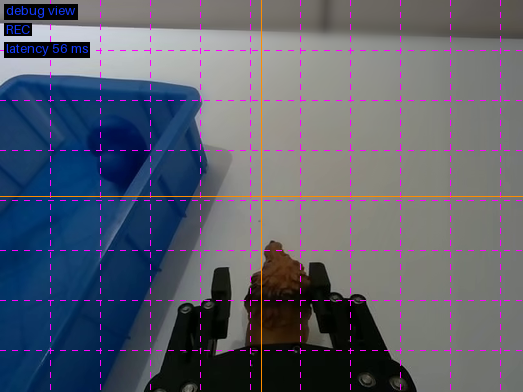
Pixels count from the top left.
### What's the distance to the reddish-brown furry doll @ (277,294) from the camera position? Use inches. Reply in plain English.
I'd say 6.2 in.

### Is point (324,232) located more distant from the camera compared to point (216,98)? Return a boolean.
false

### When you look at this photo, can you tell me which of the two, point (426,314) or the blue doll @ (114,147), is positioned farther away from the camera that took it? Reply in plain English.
It would be the blue doll @ (114,147).

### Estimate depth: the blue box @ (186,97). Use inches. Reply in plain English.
9.3 in or so.

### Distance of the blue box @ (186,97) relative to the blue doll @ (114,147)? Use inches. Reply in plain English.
About 3.0 in, straight-line.

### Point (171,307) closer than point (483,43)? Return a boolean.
true

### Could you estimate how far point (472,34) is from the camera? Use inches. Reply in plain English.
Estimated at 14.8 in.

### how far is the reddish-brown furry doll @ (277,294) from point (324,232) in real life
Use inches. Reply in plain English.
Roughly 3.6 in.

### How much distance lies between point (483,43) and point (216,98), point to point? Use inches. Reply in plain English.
Estimated: 11.9 in.

